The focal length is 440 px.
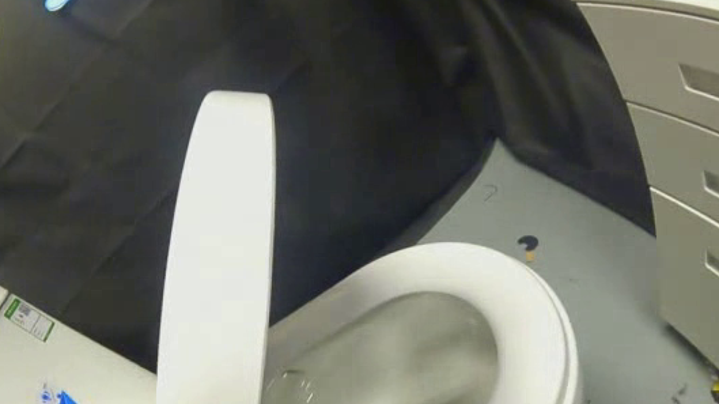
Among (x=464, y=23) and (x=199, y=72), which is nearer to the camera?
(x=199, y=72)

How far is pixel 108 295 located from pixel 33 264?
0.720 ft

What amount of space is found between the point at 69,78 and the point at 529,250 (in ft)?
3.562

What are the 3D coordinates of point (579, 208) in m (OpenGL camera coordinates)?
(0.466, 0.007, -0.860)

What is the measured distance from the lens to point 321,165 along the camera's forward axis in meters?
1.082

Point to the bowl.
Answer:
(393,392)

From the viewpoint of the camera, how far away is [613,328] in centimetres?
61.1

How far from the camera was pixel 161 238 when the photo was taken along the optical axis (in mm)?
989

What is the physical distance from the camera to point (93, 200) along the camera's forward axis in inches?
35.99

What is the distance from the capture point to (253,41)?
38.13 inches

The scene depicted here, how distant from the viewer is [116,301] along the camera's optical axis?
0.973 m

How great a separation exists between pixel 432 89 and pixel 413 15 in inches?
9.23

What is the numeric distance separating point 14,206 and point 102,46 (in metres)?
0.491

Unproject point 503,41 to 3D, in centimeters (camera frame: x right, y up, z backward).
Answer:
(37.2, 46.4, -100.1)

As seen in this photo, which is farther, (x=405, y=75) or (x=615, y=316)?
(x=405, y=75)

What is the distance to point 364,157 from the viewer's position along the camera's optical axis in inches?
44.00

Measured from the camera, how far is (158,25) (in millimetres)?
889
